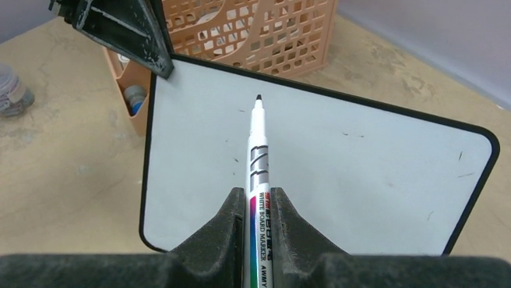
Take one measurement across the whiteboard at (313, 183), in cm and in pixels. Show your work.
True size: about 29.5 cm
Edge pixels: (146, 148), (466, 216)
Size in the image = sqrt((466 - 146)^2 + (216 - 148)^2) = 327 px
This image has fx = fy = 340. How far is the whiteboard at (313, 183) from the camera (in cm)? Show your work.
Depth = focal length * true size / size in the image = 340 * 29.5 / 327 = 30.7 cm
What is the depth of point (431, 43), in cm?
57.7
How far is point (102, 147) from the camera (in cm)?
47.9
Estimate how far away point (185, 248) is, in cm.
8.1
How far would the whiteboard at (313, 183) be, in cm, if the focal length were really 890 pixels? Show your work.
Depth = focal length * true size / size in the image = 890 * 29.5 / 327 = 80.3 cm
